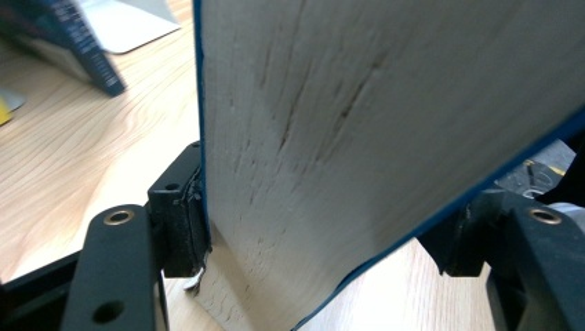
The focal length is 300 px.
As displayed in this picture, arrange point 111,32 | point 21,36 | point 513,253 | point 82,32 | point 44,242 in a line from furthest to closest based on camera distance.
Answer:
point 111,32, point 21,36, point 82,32, point 44,242, point 513,253

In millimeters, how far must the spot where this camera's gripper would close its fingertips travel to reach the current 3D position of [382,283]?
95

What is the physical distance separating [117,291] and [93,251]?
0.015m

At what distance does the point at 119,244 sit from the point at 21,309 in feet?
0.070

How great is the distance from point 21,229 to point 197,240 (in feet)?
0.461

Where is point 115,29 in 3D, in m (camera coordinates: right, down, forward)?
(-0.181, -0.140, 0.305)

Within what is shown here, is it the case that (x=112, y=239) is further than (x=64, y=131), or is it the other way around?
(x=64, y=131)

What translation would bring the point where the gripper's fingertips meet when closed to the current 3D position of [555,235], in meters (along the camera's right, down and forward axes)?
(0.043, 0.007, -0.053)

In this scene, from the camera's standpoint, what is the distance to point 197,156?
0.310ft

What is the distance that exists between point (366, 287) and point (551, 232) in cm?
12.1

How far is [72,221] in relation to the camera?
0.166m

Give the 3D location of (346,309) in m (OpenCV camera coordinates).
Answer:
(0.030, 0.077, 0.158)

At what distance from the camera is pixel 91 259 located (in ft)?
0.198

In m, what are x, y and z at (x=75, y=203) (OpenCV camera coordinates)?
(-0.127, 0.023, 0.174)

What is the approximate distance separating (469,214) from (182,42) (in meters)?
0.323

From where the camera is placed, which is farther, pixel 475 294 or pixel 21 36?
pixel 21 36

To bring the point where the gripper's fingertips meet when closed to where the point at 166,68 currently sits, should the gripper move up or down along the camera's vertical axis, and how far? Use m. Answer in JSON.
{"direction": "up", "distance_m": 0.097}

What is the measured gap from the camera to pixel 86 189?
0.181 m

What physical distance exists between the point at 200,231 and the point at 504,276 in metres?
0.077

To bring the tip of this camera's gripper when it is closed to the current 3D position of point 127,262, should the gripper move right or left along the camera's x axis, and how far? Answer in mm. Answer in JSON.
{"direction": "left", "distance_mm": 44}

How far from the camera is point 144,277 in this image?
0.057m

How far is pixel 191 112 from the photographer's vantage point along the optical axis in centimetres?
24.2

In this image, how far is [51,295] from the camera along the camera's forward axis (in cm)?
6.4

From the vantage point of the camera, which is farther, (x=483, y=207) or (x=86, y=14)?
(x=86, y=14)

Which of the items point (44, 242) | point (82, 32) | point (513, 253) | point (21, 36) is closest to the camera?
point (513, 253)

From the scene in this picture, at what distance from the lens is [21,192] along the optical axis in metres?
0.173

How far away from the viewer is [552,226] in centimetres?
6.2
